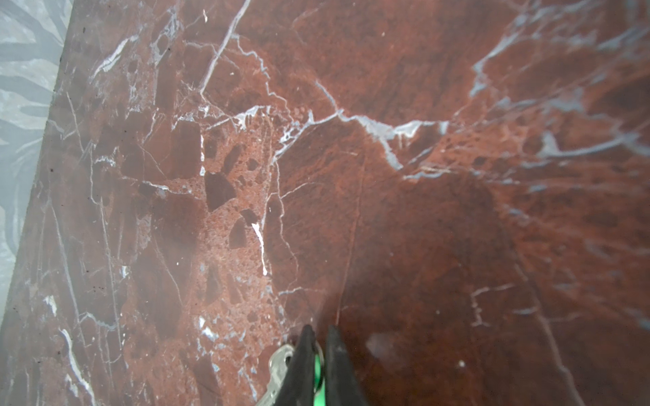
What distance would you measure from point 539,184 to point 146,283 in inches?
9.21

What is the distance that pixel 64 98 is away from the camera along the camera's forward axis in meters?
0.340

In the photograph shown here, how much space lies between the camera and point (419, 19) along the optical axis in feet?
0.304

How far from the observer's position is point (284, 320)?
0.111 meters

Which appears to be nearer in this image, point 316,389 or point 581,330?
point 581,330

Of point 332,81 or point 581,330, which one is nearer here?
point 581,330

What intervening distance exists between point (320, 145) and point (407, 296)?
0.071 meters

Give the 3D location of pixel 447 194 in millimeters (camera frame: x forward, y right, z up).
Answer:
(82, 47, 3)

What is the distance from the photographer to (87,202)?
253mm

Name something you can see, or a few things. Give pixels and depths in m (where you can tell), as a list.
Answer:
- green tag (317, 369)
- key (280, 362): 0.107 m

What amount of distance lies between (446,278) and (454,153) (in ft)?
0.136

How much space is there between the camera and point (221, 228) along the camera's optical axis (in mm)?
139

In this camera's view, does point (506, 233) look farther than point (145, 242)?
No

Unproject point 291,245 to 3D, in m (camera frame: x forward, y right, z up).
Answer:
(0.113, -0.012, -0.019)

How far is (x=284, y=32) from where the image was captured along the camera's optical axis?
12.9cm

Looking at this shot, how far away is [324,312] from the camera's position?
0.101 meters

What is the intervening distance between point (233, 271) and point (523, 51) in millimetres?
153

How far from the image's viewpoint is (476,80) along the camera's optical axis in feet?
0.265
